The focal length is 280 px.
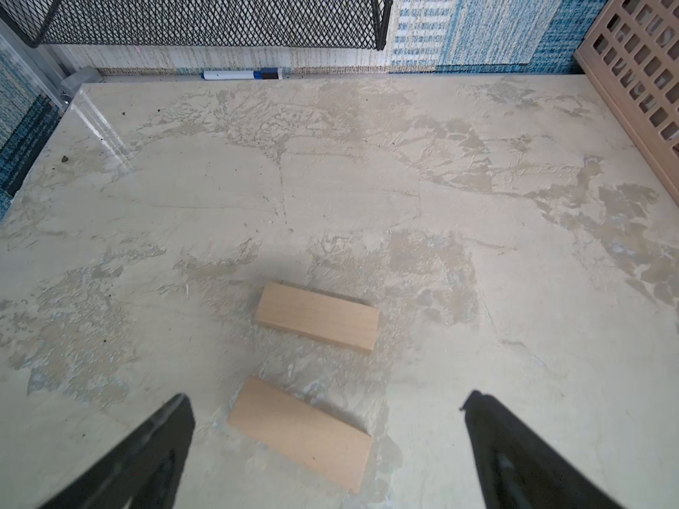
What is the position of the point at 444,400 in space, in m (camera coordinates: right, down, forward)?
(0.073, 0.096, 0.202)

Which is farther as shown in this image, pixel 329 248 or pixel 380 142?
pixel 380 142

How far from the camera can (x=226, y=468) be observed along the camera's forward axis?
0.613ft

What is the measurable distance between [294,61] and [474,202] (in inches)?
11.04

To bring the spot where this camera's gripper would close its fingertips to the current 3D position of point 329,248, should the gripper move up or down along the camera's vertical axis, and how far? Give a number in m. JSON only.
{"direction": "up", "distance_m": 0.053}

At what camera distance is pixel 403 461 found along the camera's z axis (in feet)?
0.616

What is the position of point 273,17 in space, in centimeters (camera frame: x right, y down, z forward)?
(-6.0, -20.3, 25.5)

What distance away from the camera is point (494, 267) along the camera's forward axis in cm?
24.4

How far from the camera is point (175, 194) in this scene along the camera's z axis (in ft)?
0.920

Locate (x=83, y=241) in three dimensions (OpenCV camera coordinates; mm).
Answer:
(-232, -11, 258)

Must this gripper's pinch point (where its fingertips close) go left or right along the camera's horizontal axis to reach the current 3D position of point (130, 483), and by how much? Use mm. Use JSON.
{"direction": "left", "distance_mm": 50}

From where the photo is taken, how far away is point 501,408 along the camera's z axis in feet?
0.275

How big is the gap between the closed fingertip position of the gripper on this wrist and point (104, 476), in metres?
0.061

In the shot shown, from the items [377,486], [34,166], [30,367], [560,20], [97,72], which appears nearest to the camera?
[377,486]

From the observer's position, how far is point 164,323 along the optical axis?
226mm

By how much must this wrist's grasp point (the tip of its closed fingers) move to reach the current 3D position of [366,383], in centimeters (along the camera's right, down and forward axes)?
(1.9, 3.8, 11.1)

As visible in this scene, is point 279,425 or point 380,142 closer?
point 279,425

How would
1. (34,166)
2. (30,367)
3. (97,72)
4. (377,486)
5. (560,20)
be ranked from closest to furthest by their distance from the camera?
1. (377,486)
2. (30,367)
3. (34,166)
4. (560,20)
5. (97,72)

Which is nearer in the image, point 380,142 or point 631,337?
point 631,337

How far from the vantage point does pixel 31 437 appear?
193 mm

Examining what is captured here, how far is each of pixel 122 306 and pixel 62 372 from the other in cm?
5.4

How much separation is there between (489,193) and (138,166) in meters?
0.358

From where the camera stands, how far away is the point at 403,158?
0.977ft

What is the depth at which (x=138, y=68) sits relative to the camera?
0.369 m

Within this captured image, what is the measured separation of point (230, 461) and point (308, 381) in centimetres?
6.6

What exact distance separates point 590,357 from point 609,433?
0.045 meters

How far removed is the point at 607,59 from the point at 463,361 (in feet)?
1.305
